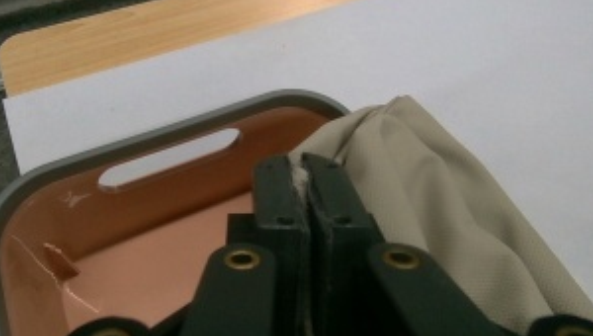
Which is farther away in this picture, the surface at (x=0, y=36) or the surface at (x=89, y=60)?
The surface at (x=0, y=36).
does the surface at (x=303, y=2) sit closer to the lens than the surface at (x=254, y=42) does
No.
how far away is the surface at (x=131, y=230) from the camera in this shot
10.4 in.
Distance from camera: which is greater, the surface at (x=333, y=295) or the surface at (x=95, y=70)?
The surface at (x=95, y=70).
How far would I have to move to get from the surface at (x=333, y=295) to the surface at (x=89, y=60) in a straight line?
14.5 in.
